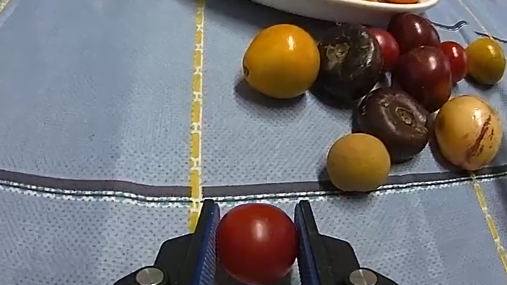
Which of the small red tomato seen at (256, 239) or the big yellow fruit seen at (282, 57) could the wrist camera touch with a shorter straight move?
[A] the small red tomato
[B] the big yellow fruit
A
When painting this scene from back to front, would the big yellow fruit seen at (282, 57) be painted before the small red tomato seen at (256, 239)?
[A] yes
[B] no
A
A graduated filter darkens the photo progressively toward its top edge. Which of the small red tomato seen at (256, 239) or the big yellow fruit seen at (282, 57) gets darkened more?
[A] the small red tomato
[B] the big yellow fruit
B
